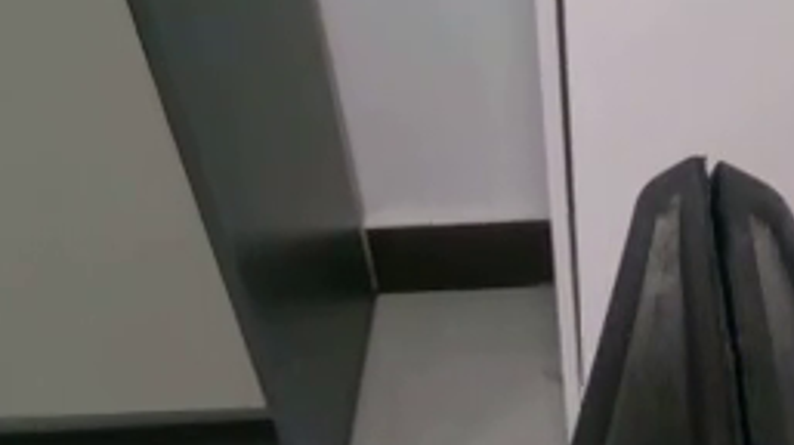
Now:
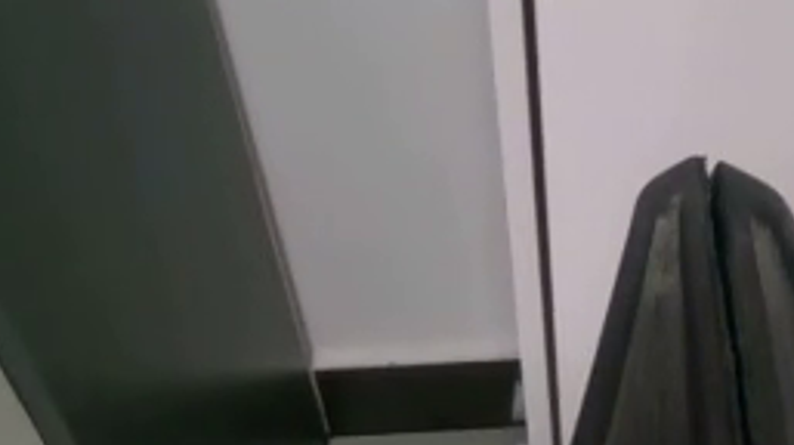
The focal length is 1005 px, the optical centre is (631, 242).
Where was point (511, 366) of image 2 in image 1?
[539, 227]
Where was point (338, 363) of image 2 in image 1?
[386, 222]
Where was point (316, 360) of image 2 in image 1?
[367, 219]
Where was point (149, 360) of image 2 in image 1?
[254, 156]
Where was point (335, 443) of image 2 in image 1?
[381, 299]
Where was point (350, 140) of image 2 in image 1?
[400, 21]
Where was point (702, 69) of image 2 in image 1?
out of view
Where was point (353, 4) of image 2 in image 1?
out of view
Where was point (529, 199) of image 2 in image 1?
out of view
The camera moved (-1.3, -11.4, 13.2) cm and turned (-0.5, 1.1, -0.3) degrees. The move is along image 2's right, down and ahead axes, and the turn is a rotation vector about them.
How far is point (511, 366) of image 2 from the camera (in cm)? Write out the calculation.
In image 1: (539, 227)
Lens distortion: small
Without the rotation = (539, 227) rotated by (0.5, -1.1, 0.3) degrees = (520, 218)
Shift in y = 218 - 366 = -148 px
Pixels from centre = 218 - 242 = -24 px
Depth = (focal length · move down - pixels from centre · move ahead) / shift = (1005 · (-11.4) - (-24) · 13.2) / (-148) = (-11457 - (-316.8)) / (-148) = -11140.2 / (-148) = 75.3 cm
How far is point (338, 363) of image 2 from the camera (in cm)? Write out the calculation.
In image 1: (386, 222)
Lens distortion: small
Without the rotation = (386, 222) rotated by (0.5, -1.1, 0.3) degrees = (366, 212)
Shift in y = 212 - 363 = -151 px
Pixels from centre = 212 - 242 = -30 px
Depth = (focal length · move down - pixels from centre · move ahead) / shift = (1005 · (-11.4) - (-30) · 13.2) / (-151) = (-11457 - (-396)) / (-151) = -11061 / (-151) = 73.3 cm
